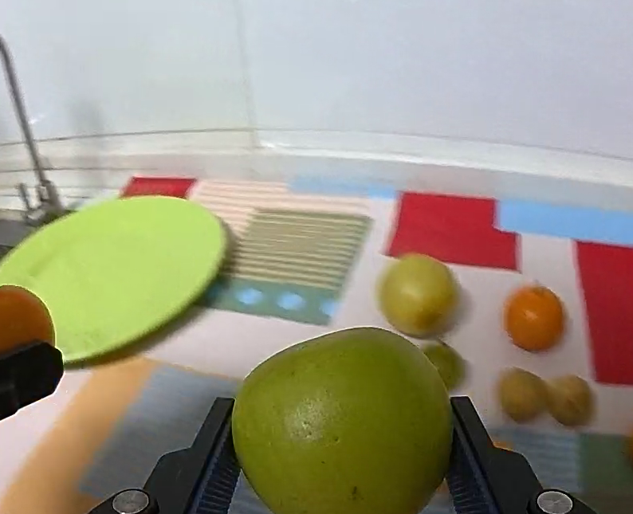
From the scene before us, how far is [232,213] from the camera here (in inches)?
17.82

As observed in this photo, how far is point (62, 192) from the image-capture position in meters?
0.560

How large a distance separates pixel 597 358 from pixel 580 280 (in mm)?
81

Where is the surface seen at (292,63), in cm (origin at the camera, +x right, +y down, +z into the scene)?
(-2.3, -17.6, 42.2)

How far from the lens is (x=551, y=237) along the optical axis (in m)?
0.372

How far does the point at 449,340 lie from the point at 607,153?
0.237 meters

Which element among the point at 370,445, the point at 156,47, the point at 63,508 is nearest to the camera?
the point at 370,445

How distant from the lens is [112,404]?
0.898ft

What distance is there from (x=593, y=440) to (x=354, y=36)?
0.354 m

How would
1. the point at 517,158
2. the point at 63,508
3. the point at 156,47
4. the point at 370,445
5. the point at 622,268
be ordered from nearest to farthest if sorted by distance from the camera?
the point at 370,445, the point at 63,508, the point at 622,268, the point at 517,158, the point at 156,47

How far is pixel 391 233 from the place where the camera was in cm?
39.9

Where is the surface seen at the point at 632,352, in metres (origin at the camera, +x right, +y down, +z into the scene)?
(0.204, 0.061, 0.266)

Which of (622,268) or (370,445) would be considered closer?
(370,445)

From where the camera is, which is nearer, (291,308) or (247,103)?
(291,308)

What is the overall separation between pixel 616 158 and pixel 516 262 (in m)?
0.146

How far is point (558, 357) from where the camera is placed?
0.274 metres

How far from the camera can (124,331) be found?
0.308 meters

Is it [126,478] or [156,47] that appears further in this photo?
[156,47]

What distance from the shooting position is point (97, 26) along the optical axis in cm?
45.2

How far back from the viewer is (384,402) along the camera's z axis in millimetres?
89

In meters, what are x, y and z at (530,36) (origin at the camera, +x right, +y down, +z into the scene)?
(0.170, -0.181, 0.342)

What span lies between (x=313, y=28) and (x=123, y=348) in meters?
0.303

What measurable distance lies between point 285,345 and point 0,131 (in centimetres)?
57.0
